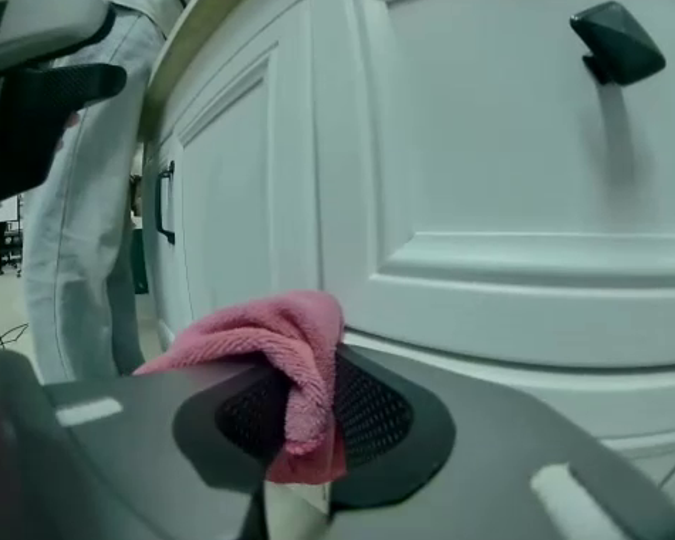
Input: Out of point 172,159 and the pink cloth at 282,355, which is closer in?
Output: pink cloth at 282,355
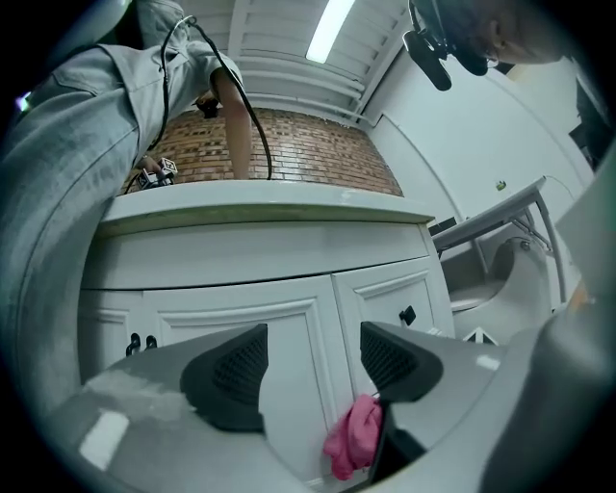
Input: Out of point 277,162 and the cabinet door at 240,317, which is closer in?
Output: cabinet door at 240,317
